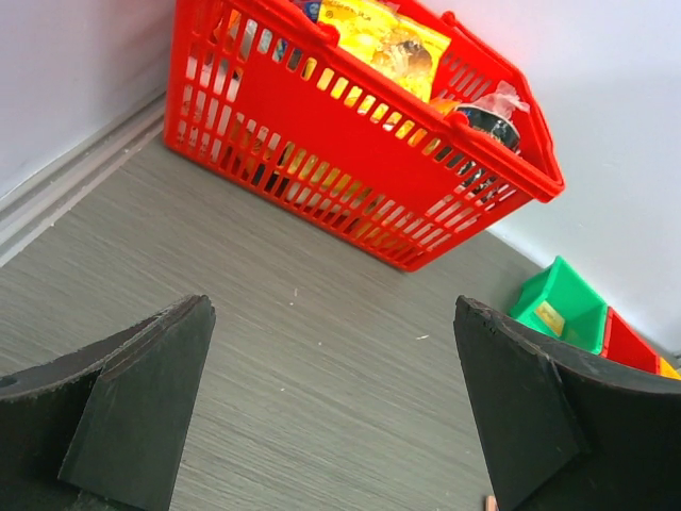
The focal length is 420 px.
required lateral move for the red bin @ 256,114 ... left
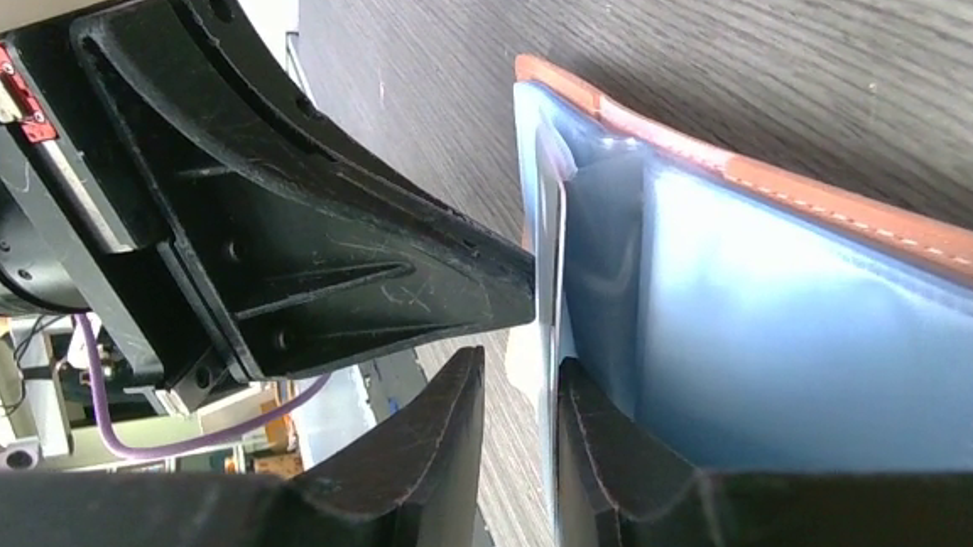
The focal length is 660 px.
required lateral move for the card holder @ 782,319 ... right
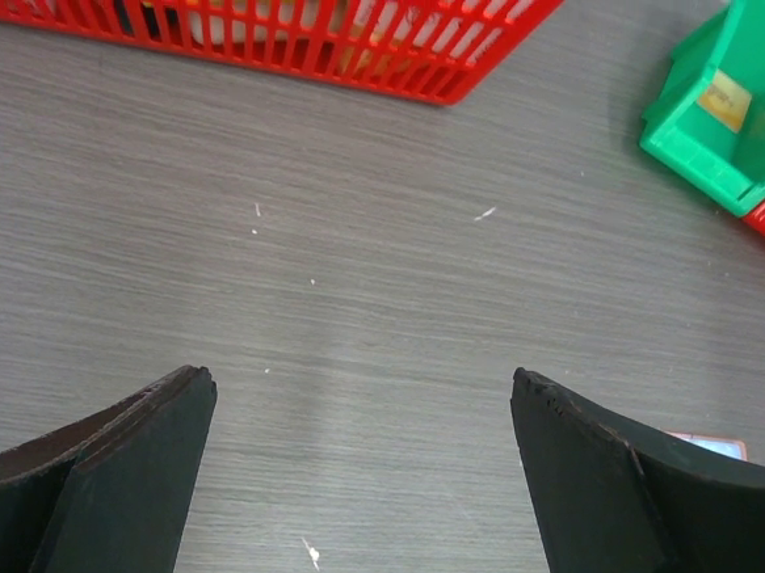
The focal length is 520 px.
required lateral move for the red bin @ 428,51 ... right
